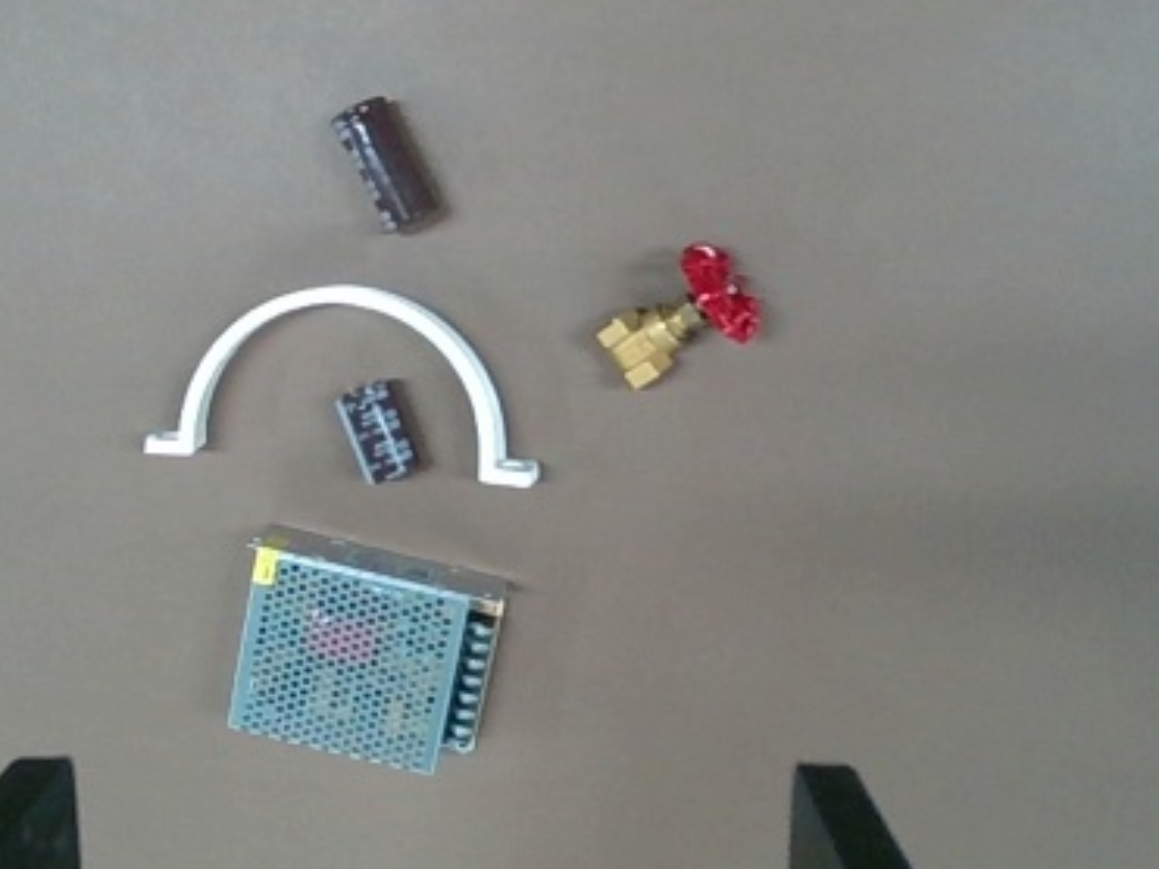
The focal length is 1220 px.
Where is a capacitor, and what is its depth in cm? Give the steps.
Position in the image: (388, 164)
Endpoints: (357, 103), (420, 228)
Span in the image = √((420 - 357)² + (228 - 103)²) = 140 px
Physical span ≈ 6.7 cm
Depth = focal length × physical span / span in the image = 1220 × 6.7 / 140 = 58.4 cm
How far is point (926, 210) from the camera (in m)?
0.58
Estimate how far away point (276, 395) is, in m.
0.63
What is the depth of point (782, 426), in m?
0.61
